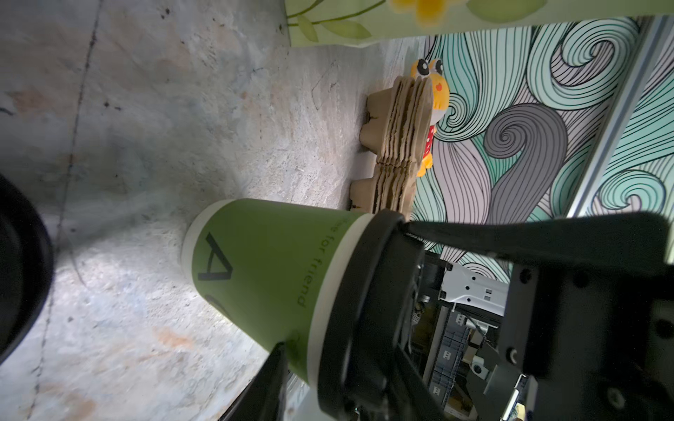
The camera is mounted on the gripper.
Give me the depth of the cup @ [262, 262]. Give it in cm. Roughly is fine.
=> approximately 10 centimeters
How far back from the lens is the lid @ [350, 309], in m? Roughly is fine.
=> approximately 0.08 meters
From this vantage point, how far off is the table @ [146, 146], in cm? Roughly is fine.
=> approximately 11 centimeters
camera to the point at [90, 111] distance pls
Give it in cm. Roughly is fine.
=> approximately 9 centimeters
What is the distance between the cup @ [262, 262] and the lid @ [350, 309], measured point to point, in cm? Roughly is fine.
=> approximately 4 centimeters
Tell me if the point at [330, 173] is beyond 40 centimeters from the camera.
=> nope
